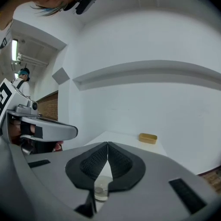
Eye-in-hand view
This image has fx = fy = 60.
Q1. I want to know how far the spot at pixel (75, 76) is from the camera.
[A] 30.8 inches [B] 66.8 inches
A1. A

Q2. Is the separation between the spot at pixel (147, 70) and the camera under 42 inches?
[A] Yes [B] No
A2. A

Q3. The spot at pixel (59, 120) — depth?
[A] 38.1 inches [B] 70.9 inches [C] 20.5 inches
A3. A

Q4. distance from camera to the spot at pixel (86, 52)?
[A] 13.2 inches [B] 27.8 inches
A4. B

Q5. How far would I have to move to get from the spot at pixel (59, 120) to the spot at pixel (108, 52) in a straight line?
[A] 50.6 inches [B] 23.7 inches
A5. A

